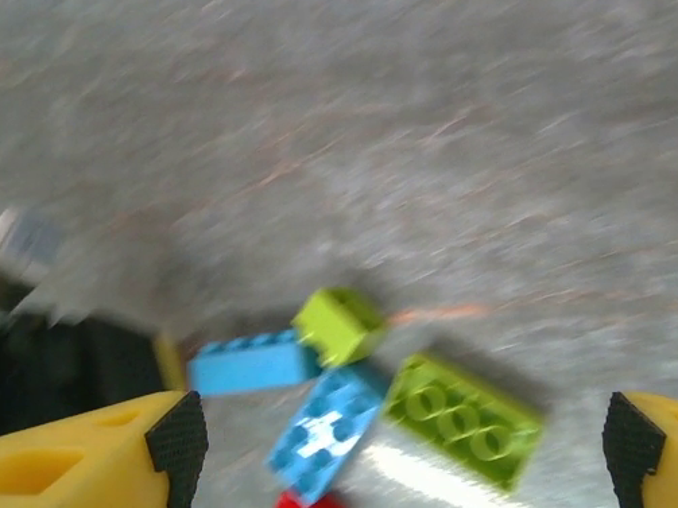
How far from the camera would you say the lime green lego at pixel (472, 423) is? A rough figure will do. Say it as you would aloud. twenty-two centimetres
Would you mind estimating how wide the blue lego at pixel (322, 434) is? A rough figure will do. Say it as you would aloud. three centimetres
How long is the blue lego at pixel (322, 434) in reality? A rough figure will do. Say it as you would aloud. seven centimetres
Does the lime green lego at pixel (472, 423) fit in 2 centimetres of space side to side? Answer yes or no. no
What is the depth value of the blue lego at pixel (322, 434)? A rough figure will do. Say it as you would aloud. twenty-five centimetres
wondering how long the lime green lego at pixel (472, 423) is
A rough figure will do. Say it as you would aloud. six centimetres
